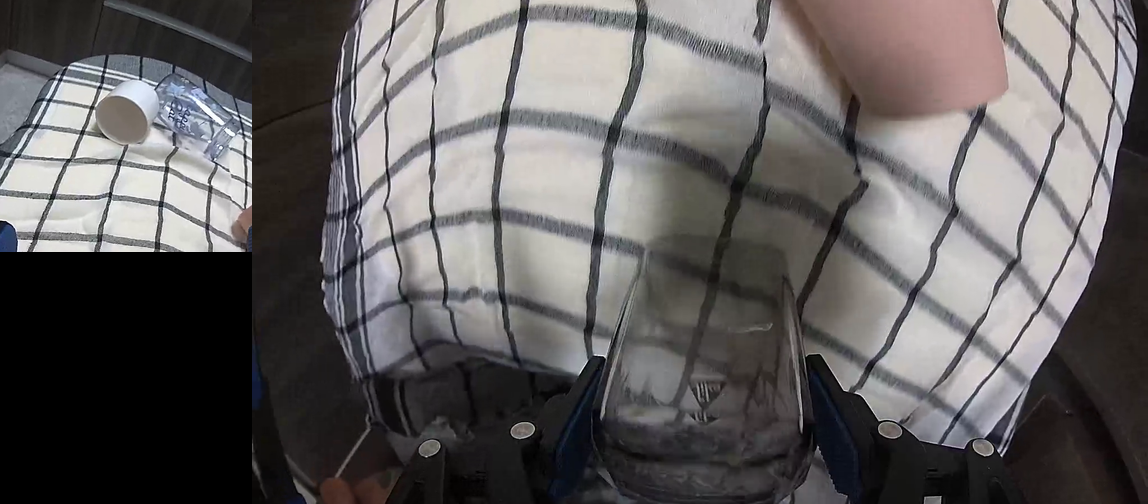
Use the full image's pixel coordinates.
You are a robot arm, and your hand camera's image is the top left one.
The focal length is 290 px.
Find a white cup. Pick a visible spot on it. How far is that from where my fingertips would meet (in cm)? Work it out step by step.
Where the fingertips would meet: pixel (131, 217), depth ≈ 13.1 cm
White cup: pixel (126, 117), depth ≈ 33.9 cm
Forward = object depth − fingertip depth = 33.9 − 13.1 = 20.8 cm
Right of the fingertips ≈ -0.6 cm
Down from the fingertips ≈ -6.4 cm
Total distance = √(forward² + right² + down²) = √(20.8² + (-0.6)² + (-6.4)²) = 21.8 cm
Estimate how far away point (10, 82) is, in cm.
112.8
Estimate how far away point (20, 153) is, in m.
0.313
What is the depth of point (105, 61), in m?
0.499
